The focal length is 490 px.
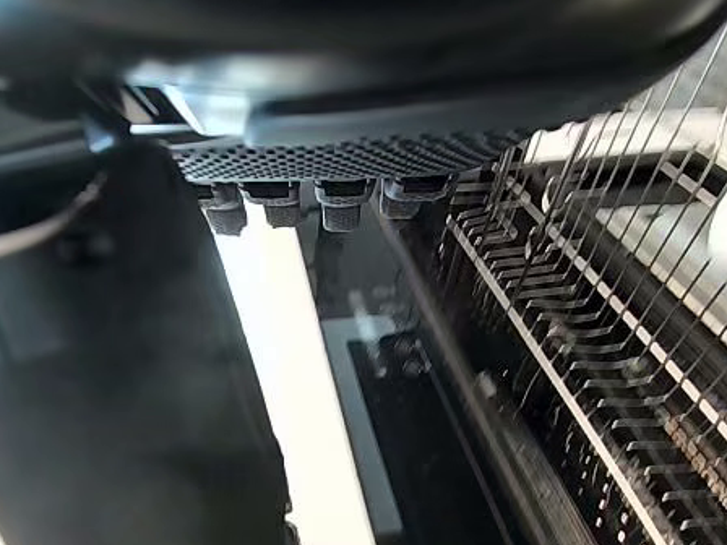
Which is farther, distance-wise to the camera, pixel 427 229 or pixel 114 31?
pixel 427 229

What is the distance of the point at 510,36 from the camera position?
5.1cm

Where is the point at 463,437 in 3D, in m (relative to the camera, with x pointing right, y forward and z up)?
(0.072, 0.363, -0.122)

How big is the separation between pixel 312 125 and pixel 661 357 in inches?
18.75

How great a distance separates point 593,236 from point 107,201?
0.589 m

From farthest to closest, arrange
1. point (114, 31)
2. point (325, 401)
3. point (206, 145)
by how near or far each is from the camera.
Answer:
point (325, 401), point (206, 145), point (114, 31)

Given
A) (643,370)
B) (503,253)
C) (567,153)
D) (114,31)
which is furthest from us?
(567,153)

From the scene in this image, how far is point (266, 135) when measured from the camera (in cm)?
6.2

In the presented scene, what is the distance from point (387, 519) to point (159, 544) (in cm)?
27.9

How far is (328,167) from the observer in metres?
0.091

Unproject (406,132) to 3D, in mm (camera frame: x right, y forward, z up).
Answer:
(5, 64, 17)

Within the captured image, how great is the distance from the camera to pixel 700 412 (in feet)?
1.333

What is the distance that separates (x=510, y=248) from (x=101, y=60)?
1.849ft

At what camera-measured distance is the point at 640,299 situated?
50.0 centimetres

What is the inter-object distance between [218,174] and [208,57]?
46 mm

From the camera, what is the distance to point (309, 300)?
0.408m

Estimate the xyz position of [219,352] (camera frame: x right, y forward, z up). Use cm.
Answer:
(-1.8, 6.1, -1.0)

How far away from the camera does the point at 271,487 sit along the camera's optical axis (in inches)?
2.65

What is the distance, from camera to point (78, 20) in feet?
0.144

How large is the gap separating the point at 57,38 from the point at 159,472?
0.156 feet

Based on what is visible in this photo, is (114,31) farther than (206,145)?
No

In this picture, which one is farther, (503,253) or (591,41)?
(503,253)

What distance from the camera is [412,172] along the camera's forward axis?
0.094 metres
